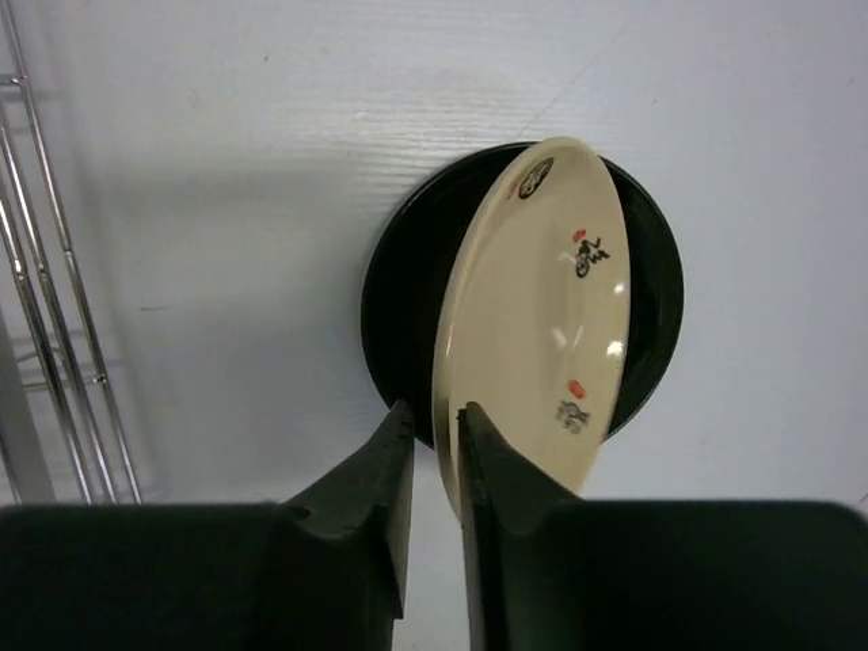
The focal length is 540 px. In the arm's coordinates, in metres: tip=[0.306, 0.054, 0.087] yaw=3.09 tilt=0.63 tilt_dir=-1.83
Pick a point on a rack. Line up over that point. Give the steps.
Rack: pixel (98, 453)
Where the gripper would land: (404, 337)
Offset right in the image ~ -0.137 m
Offset up in the image ~ -0.049 m
Image right, in the arm's axes = (cos(yaw), sin(yaw)) = (cos(3.09), sin(3.09)) = (-0.999, 0.052)
Image up, in the arm's axes = (-sin(yaw), cos(yaw)) = (-0.052, -0.999)
Move = offset right * image right + offset up * image up = -0.137 * (-0.999, 0.052) + (-0.049) * (-0.052, -0.999) = (0.139, 0.042) m
New position = tip + move = (0.306, 0.054) + (0.139, 0.042) = (0.445, 0.096) m
Distance to move = sqrt(0.139**2 + 0.042**2) = 0.145 m
Lined up before the move (within 0.02 m)? 0.145 >= 0.02, so no
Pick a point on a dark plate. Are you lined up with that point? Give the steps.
Dark plate: pixel (417, 250)
Where the gripper would land: (404, 337)
Offset right in the image ~ 0.007 m
Offset up in the image ~ 0.038 m
Image right, in the arm's axes = (cos(yaw), sin(yaw)) = (cos(3.09), sin(3.09)) = (-0.999, 0.052)
Image up, in the arm's axes = (-sin(yaw), cos(yaw)) = (-0.052, -0.999)
Move = offset right * image right + offset up * image up = 0.007 * (-0.999, 0.052) + 0.038 * (-0.052, -0.999) = (-0.009, -0.038) m
New position = tip + move = (0.306, 0.054) + (-0.009, -0.038) = (0.297, 0.016) m
Distance to move = sqrt((-0.009)**2 + (-0.038)**2) = 0.039 m
Lined up (within 0.02 m)? 0.039 >= 0.02, so no
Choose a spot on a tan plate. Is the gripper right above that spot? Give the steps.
Tan plate: pixel (535, 315)
Where the gripper would land: (404, 337)
Offset right in the image ~ 0.045 m
Offset up in the image ~ 0.017 m
Image right, in the arm's axes = (cos(yaw), sin(yaw)) = (cos(3.09), sin(3.09)) = (-0.999, 0.052)
Image up, in the arm's axes = (-sin(yaw), cos(yaw)) = (-0.052, -0.999)
Move = offset right * image right + offset up * image up = 0.045 * (-0.999, 0.052) + 0.017 * (-0.052, -0.999) = (-0.046, -0.015) m
New position = tip + move = (0.306, 0.054) + (-0.046, -0.015) = (0.260, 0.039) m
Distance to move = sqrt((-0.046)**2 + (-0.015)**2) = 0.048 m
Lined up (within 0.02 m)? 0.048 >= 0.02, so no
